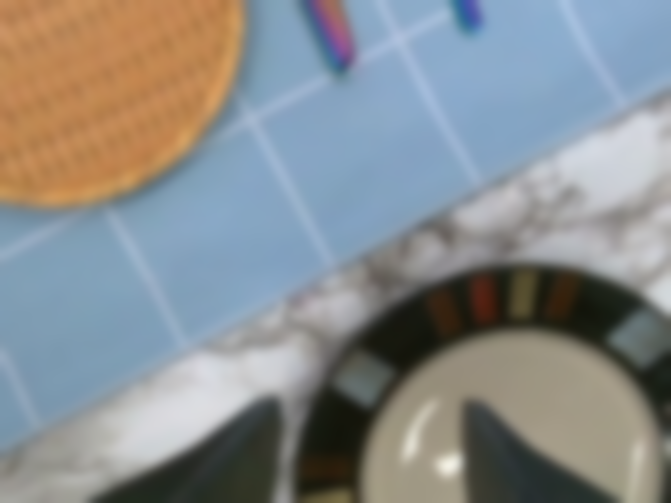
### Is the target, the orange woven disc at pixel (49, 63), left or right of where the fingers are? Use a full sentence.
Horizontally, the orange woven disc at pixel (49, 63) is offset from the gripper to the left.

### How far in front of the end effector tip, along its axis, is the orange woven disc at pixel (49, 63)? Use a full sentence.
For the fingertips to be even with the orange woven disc at pixel (49, 63), the arm must advance 193 millimetres.

